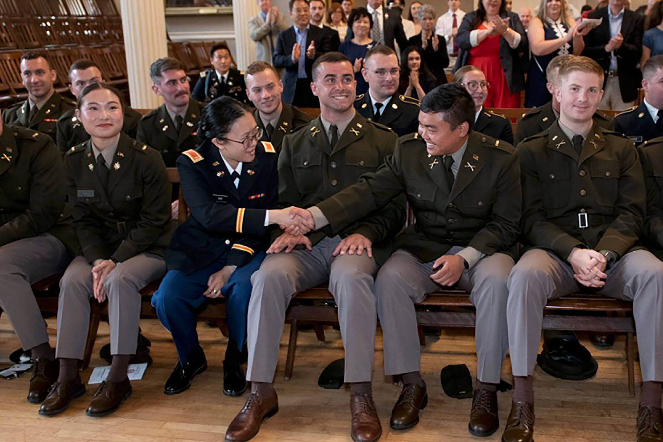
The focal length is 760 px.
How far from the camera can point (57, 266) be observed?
3459 millimetres

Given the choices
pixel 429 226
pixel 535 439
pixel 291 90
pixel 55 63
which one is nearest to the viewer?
pixel 535 439

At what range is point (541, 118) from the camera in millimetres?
3936

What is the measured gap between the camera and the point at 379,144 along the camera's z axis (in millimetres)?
3445

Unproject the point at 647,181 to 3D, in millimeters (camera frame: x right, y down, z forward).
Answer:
(1303, -163, 3125)

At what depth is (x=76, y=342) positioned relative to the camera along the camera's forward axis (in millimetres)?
3102

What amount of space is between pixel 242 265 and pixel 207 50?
9.71 meters

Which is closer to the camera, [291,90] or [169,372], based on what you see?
[169,372]

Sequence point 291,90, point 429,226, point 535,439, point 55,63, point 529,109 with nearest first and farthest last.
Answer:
1. point 535,439
2. point 429,226
3. point 529,109
4. point 291,90
5. point 55,63

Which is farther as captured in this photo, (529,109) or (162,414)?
(529,109)

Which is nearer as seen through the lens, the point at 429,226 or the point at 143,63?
the point at 429,226

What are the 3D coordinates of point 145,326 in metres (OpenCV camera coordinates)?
(-0.97, 0.55, 3.96)

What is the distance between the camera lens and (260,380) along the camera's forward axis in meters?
2.85

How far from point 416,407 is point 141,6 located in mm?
4741

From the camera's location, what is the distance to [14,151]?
3510 mm

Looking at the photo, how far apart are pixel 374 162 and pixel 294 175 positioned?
0.37 meters

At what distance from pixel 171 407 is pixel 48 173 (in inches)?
50.5

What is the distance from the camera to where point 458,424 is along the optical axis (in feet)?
9.23

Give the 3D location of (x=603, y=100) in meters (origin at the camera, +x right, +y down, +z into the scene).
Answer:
(1.98, -0.88, 5.50)

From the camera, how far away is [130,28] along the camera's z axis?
6.42 metres

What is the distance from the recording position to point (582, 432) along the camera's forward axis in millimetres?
2715

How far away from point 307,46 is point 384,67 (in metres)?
2.24

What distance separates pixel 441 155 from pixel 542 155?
1.37 ft
